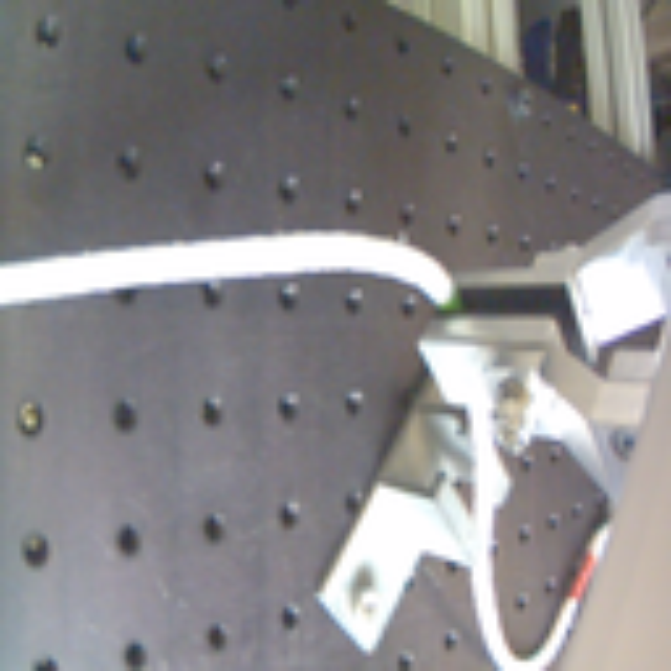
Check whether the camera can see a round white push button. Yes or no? no
How far is the fixture at pixel x=421, y=511 from where the picture was taken? Measure in centimetres. Around 16.6 centimeters.
